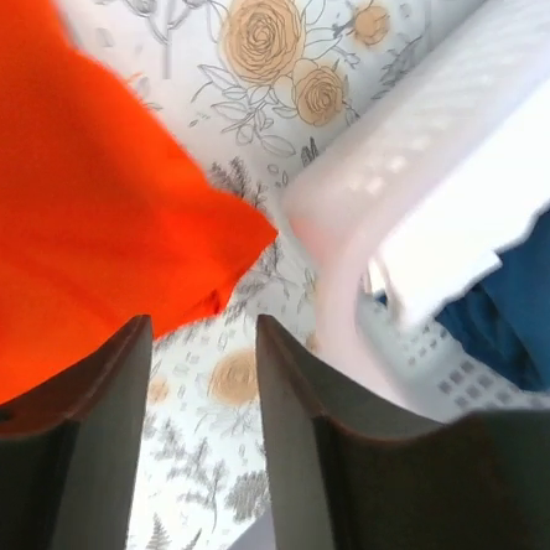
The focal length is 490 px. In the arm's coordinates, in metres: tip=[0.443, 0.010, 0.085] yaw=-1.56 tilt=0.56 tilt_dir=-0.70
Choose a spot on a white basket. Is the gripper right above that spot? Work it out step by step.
White basket: pixel (541, 22)
Spot straight below the gripper: (139, 236)
Gap right in the picture: about 0.119 m
Gap up in the picture: about 0.084 m
Picture right, in the arm's axes = (cos(yaw), sin(yaw)) = (cos(-1.56), sin(-1.56)) = (0.011, -1.000)
Picture up, in the arm's axes = (-sin(yaw), cos(yaw)) = (1.000, 0.011)
Move = gap right * picture right + gap up * picture up = 0.119 * (0.011, -1.000) + 0.084 * (1.000, 0.011) = (0.085, -0.118) m
Goal = tip + move = (0.443, 0.010) + (0.085, -0.118) = (0.528, -0.108) m
Length of the move = sqrt(0.085^2 + (-0.118)^2) = 0.145 m
Lined up (within 0.02 m)? 0.145 >= 0.02, so no
